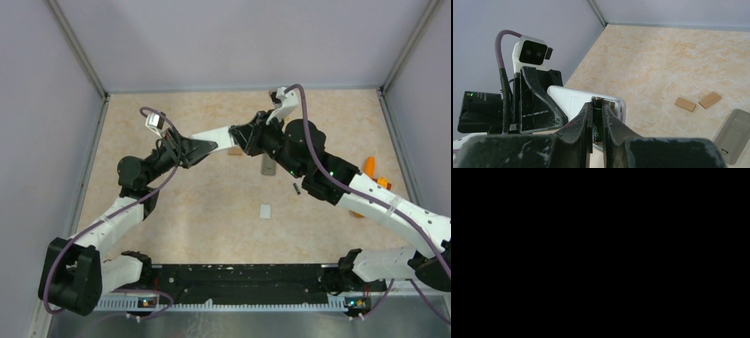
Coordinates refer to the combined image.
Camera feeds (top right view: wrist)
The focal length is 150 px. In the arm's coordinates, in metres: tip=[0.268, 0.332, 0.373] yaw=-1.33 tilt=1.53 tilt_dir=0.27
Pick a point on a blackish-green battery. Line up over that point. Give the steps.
Blackish-green battery: pixel (596, 120)
Going straight down, the gripper lands at: (659, 165)
Offset right in the image ~ 0.003 m
Offset up in the image ~ -0.019 m (measured parallel to the ground, though from here the point appears above the landing spot)
Image right, in the arm's axes = (cos(yaw), sin(yaw)) = (cos(-1.33), sin(-1.33)) = (0.238, -0.971)
Image up, in the arm's axes = (-sin(yaw), cos(yaw)) = (0.971, 0.238)
Move = offset right * image right + offset up * image up = 0.003 * (0.238, -0.971) + (-0.019) * (0.971, 0.238) = (-0.018, -0.007) m
New position = tip + move = (0.268, 0.332) + (-0.018, -0.007) = (0.250, 0.325) m
Length of the move = sqrt((-0.018)**2 + (-0.007)**2) = 0.019 m
Lined up before the move (within 0.02 m)? 0.019 < 0.02, so yes
